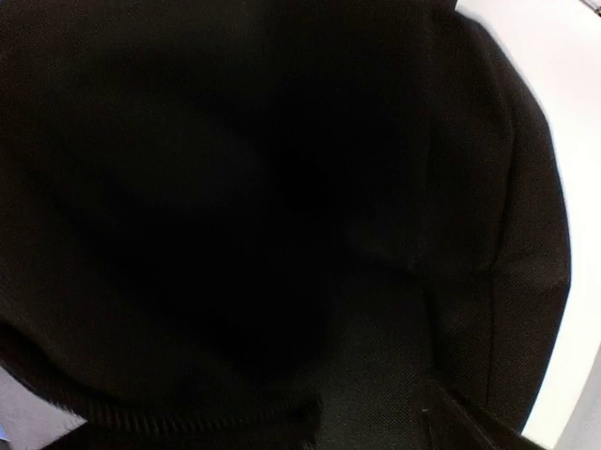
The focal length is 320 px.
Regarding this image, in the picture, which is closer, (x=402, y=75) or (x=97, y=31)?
(x=97, y=31)

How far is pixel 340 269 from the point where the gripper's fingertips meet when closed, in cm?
4.2

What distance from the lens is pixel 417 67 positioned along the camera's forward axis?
0.11 meters

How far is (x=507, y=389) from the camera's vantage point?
0.307 ft

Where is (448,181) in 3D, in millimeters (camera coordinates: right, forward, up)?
(56, 107, 16)

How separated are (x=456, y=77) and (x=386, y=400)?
12.5 cm

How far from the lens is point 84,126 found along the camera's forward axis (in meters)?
0.09

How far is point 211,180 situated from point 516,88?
12.8 cm

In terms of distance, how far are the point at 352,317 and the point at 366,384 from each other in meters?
0.03

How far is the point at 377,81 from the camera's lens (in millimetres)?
106

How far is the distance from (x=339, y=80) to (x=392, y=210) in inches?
1.94

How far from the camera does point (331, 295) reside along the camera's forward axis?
0.11 m

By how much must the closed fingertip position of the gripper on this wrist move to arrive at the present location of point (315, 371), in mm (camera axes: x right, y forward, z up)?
(5, 5, 3)

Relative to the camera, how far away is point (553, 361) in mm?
175

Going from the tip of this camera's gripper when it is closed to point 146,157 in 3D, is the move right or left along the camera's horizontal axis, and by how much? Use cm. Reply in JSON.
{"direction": "left", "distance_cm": 4.8}

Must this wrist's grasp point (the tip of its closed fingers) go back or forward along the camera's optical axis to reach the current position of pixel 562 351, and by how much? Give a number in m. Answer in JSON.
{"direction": "forward", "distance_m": 0.082}

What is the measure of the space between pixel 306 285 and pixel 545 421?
0.855 ft

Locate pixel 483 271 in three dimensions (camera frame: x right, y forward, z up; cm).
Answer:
(6.9, 10.4, -1.7)

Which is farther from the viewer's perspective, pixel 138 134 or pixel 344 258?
pixel 344 258

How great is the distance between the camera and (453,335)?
0.339ft

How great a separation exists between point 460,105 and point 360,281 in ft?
0.25

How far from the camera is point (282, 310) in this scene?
10.2 cm

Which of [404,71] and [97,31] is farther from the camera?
[404,71]

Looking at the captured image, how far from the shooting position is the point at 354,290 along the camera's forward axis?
10.8 cm

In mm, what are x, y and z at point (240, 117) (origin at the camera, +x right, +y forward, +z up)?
(-17, 101, 36)
